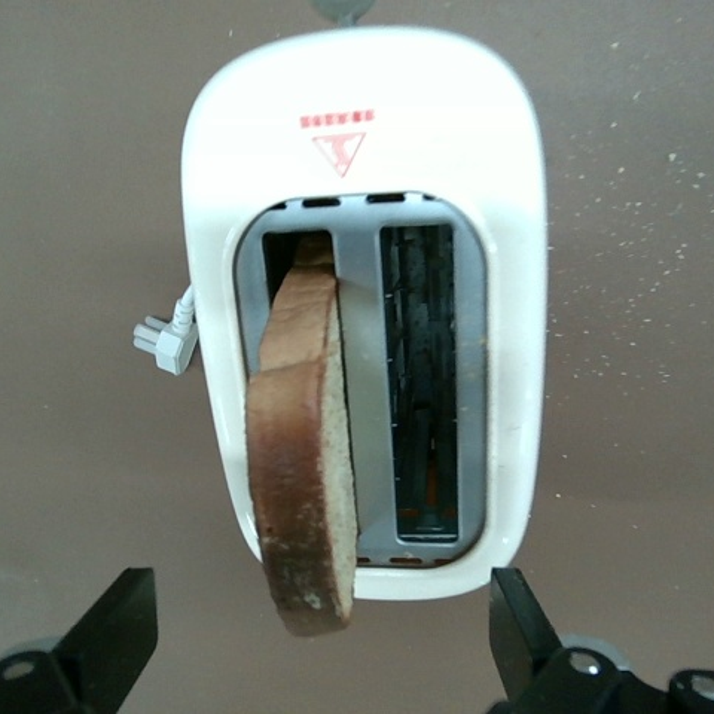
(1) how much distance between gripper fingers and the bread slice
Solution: 5.2 centimetres
